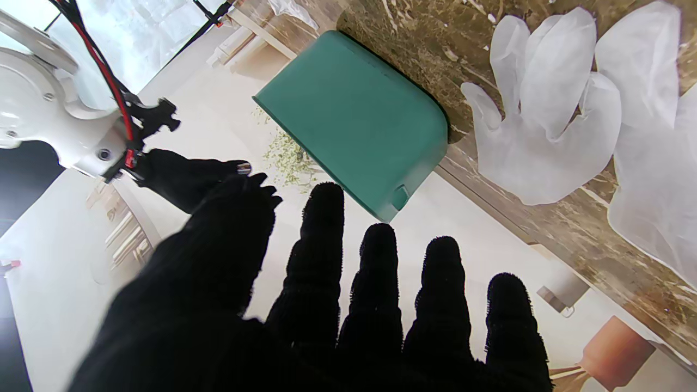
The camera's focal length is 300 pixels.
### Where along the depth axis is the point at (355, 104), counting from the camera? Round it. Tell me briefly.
It's 0.36 meters away.

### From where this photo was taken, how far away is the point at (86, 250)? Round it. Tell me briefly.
Looks like 0.96 meters.

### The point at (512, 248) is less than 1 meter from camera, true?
yes

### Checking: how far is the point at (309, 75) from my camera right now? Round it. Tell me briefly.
The depth is 0.39 meters.

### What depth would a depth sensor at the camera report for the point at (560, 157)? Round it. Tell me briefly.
The depth is 0.22 meters.

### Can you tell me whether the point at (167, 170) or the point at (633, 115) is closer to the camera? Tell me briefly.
The point at (633, 115) is the nearer one.

